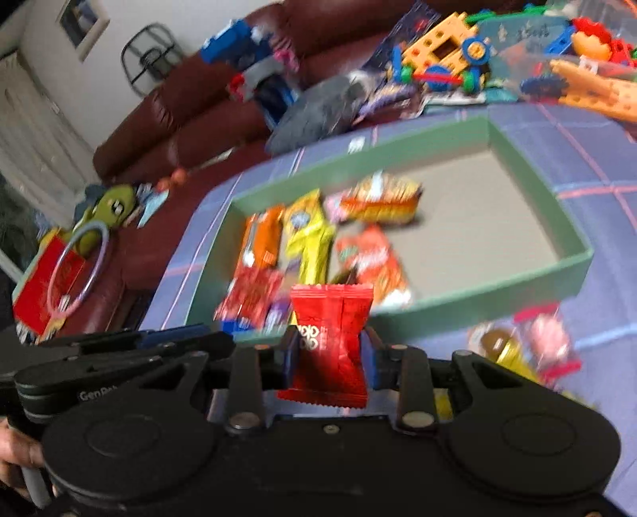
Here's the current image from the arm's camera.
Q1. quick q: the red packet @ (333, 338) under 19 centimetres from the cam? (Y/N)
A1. Y

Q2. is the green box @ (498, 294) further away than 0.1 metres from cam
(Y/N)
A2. Y

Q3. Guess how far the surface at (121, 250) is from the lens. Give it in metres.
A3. 0.981 metres

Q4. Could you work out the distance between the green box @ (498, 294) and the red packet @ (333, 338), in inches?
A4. 4.8 inches

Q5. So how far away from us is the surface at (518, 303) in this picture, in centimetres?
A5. 18.9 centimetres

